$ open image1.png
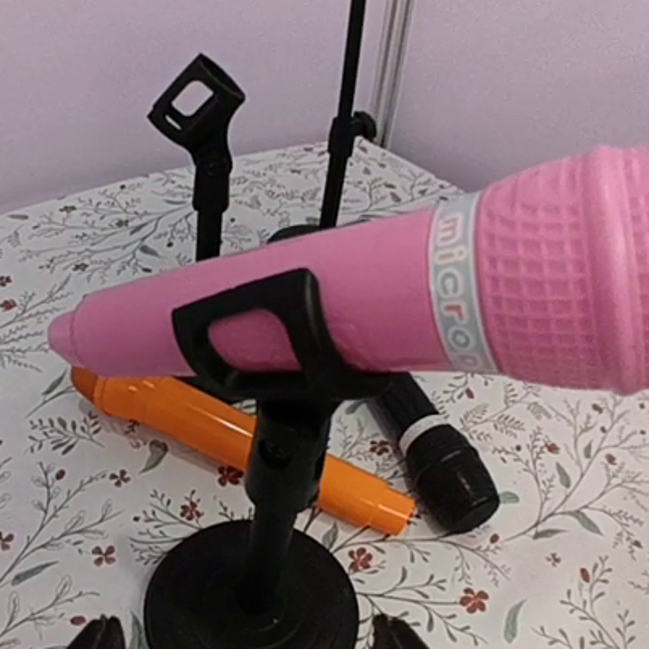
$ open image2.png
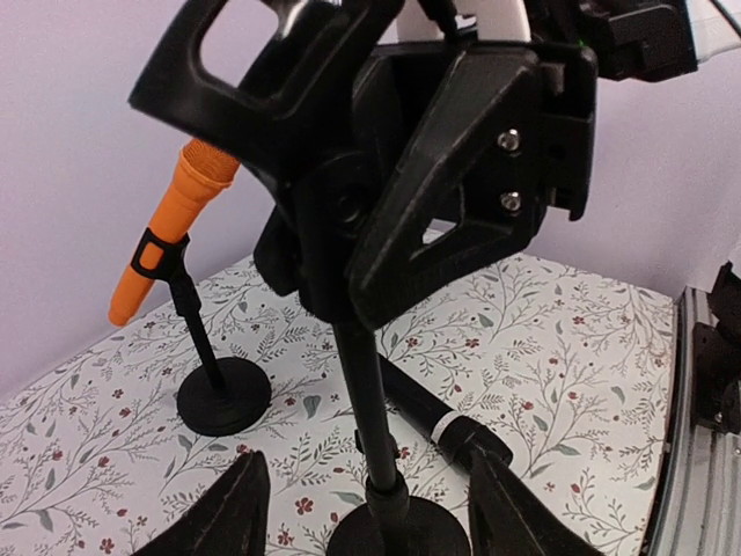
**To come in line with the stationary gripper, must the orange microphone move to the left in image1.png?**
no

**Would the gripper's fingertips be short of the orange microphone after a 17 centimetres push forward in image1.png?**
yes

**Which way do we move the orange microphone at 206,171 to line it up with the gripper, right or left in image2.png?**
right

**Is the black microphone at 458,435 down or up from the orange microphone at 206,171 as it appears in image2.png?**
down

